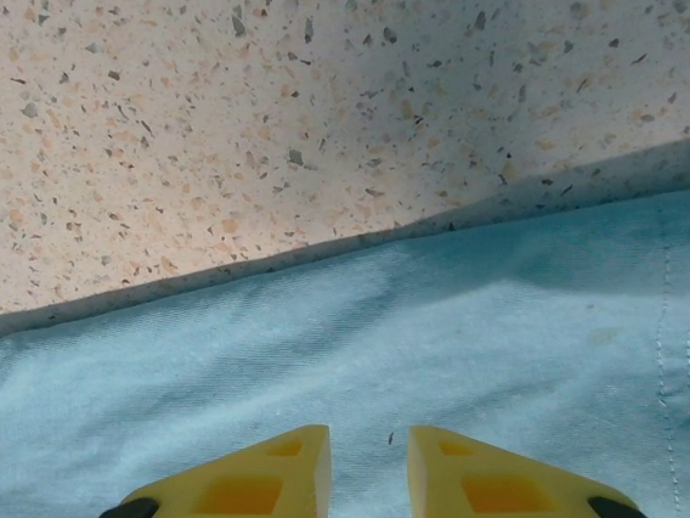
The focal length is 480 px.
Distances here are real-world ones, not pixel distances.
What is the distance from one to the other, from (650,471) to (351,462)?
0.09m

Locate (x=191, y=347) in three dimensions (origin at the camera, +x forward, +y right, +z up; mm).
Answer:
(148, -48, -27)

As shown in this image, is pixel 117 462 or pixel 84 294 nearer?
pixel 84 294

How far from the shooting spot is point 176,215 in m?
0.13

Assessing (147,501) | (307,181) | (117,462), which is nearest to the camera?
(147,501)

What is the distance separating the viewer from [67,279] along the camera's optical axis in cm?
14.7

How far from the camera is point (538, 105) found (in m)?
0.10

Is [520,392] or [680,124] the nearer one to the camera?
[680,124]

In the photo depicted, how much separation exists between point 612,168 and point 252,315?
0.10m

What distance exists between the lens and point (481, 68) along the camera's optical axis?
0.334 feet

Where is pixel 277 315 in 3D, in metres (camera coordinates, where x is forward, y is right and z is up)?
(0.137, -0.019, -0.016)

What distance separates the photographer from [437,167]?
0.11 meters

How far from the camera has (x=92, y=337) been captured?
0.15 m

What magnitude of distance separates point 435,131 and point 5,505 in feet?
0.73

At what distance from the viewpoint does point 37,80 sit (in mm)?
122

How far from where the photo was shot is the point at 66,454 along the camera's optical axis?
178mm

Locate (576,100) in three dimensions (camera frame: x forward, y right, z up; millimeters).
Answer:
(101, 50, 34)

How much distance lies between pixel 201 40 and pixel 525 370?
4.63 inches

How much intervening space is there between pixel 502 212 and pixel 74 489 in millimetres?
188

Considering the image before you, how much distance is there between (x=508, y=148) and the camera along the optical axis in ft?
0.35

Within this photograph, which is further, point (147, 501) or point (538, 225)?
point (538, 225)

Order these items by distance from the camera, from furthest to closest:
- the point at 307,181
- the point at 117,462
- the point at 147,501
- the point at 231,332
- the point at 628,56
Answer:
the point at 117,462 → the point at 231,332 → the point at 307,181 → the point at 628,56 → the point at 147,501

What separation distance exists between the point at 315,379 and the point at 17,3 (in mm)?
122
